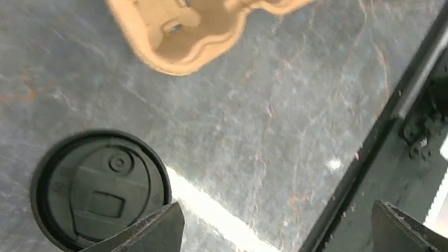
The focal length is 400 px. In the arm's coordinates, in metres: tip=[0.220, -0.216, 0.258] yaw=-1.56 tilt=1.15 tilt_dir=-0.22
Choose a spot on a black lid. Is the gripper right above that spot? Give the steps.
Black lid: at (101, 191)
Spot straight below the gripper: (159, 234)
Gap right in the image ≈ -0.057 m
Gap up in the image ≈ 0.023 m
Image right, in the arm's axes = (cos(yaw), sin(yaw)) = (cos(-1.56), sin(-1.56)) = (0.011, -1.000)
Image up, in the arm's axes = (-sin(yaw), cos(yaw)) = (1.000, 0.011)
Move = gap right × image right + gap up × image up = -0.057 × (0.011, -1.000) + 0.023 × (1.000, 0.011) = (0.022, 0.057) m
Target = tip + move = (0.220, -0.216) + (0.022, 0.057) = (0.242, -0.159) m
Distance to move = √(0.022² + 0.057²) = 0.061 m
Lined up (within 0.02 m)? 0.061 ≥ 0.02, so no
